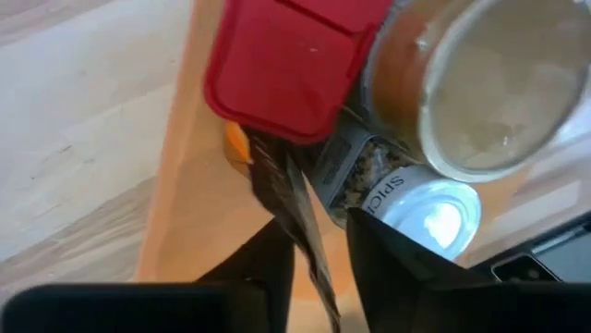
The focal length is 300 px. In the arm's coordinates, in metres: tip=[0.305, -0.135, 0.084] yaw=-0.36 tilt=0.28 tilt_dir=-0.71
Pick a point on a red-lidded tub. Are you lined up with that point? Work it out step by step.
Red-lidded tub: at (287, 64)
Spot straight below the gripper: (274, 136)
Gap right in the image ≈ -0.010 m, after correcting for the viewing angle (in raw pixels, the point is right of the landing spot)
Gap up in the image ≈ 0.054 m
Image right, in the arm's axes = (cos(yaw), sin(yaw)) = (cos(-0.36), sin(-0.36)) = (0.936, -0.352)
Image up, in the arm's axes = (-sin(yaw), cos(yaw)) = (0.352, 0.936)
Move = gap right * image right + gap up * image up = -0.010 * (0.936, -0.352) + 0.054 * (0.352, 0.936) = (0.010, 0.054) m
Target = tip + move = (0.305, -0.135) + (0.010, 0.054) = (0.315, -0.081) m
Length of the move = sqrt(0.010^2 + 0.054^2) = 0.055 m
Lined up (within 0.02 m)? 0.055 >= 0.02, so no
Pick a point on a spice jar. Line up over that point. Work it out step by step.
Spice jar: at (405, 193)
Spot straight below the gripper: (274, 136)
Gap right in the image ≈ 0.023 m
Gap up in the image ≈ 0.015 m, after correcting for the viewing angle (in raw pixels, the point is below the landing spot)
Image right, in the arm's axes = (cos(yaw), sin(yaw)) = (cos(-0.36), sin(-0.36)) = (0.936, -0.352)
Image up, in the arm's axes = (-sin(yaw), cos(yaw)) = (0.352, 0.936)
Move = gap right * image right + gap up * image up = 0.023 * (0.936, -0.352) + 0.015 * (0.352, 0.936) = (0.027, 0.006) m
Target = tip + move = (0.305, -0.135) + (0.027, 0.006) = (0.332, -0.129) m
Length of the move = sqrt(0.027^2 + 0.006^2) = 0.028 m
Lined up already (within 0.02 m)? 0.028 >= 0.02, so no
